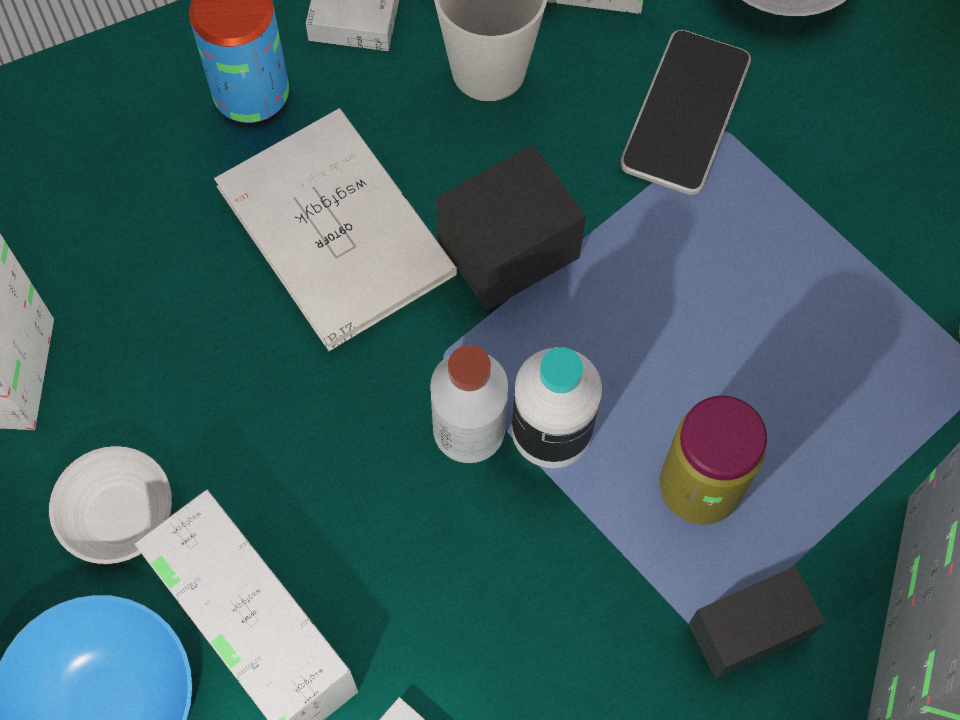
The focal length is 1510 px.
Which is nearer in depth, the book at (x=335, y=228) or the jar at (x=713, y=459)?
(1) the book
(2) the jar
(2)
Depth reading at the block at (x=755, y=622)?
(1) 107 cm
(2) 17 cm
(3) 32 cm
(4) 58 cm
(1)
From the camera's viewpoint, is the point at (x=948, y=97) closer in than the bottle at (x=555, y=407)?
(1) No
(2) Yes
(1)
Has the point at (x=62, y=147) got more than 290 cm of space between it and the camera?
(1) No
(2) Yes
(1)
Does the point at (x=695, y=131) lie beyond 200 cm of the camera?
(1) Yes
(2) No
(2)
